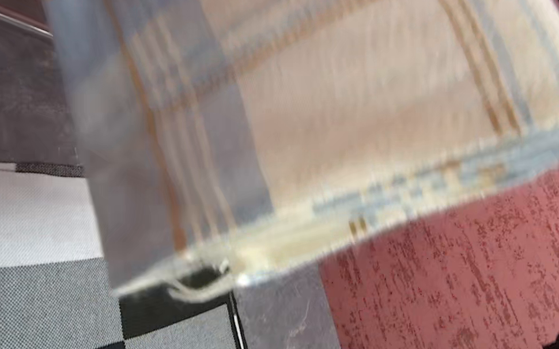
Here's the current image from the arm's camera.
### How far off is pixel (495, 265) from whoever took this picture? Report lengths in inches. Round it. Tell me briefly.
Close to 28 inches.

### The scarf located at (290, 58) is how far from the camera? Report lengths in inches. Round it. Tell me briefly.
6 inches.

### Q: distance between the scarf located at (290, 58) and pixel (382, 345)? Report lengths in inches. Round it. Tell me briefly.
It's about 30 inches.

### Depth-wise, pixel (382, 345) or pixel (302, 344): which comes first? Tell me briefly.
Pixel (302, 344) is closer to the camera.

